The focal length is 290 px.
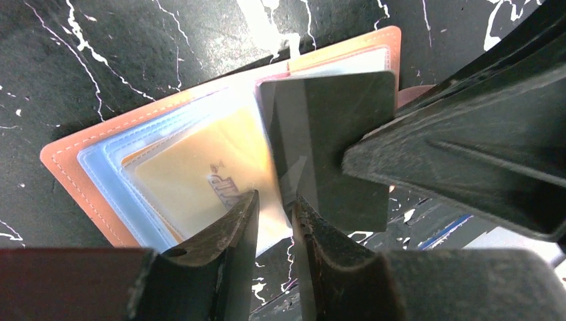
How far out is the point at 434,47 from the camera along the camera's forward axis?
0.541ft

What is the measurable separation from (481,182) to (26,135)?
0.170 metres

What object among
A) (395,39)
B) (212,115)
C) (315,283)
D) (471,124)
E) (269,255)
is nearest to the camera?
(315,283)

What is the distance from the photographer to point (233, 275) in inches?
3.18

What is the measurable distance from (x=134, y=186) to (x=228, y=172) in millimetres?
40

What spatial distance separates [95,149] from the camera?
106 millimetres

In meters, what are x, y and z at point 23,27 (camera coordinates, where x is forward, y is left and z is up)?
(0.089, 0.079, 0.042)

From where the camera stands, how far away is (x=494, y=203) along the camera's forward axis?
0.110 m

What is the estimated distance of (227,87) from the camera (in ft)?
0.401

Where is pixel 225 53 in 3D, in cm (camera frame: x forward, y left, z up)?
(11.8, 2.2, 4.5)

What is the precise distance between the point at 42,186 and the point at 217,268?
9.7 centimetres

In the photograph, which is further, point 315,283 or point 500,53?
point 500,53

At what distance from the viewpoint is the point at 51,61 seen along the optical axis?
96mm

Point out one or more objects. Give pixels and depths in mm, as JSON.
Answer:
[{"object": "yellow-orange credit card", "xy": [194, 168], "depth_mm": 126}]

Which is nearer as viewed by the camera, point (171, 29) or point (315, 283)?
point (315, 283)

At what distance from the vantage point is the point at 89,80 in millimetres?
103

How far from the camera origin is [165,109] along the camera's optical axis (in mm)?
116

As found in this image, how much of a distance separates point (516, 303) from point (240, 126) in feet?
0.363
